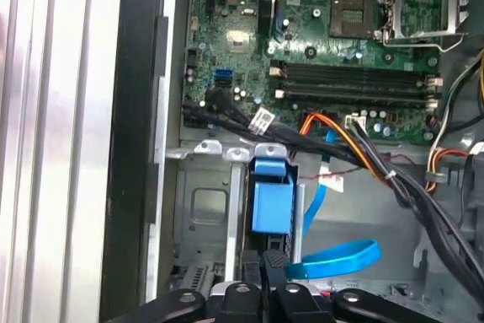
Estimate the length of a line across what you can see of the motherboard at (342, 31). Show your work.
Actual span ≈ 23.7 cm
Edges: (189, 22), (441, 38)
Span in pixels = sqrt((441 - 189)^2 + (38 - 22)^2) = 253 px
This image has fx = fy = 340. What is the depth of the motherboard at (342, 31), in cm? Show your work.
Depth = focal length * actual span / span in pixels = 340 * 23.7 / 253 = 31.8 cm
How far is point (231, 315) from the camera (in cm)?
9.3
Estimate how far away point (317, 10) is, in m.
0.320
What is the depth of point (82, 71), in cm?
34.7
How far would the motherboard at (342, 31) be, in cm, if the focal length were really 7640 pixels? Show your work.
Depth = focal length * actual span / span in pixels = 7640 * 23.7 / 253 = 715.7 cm
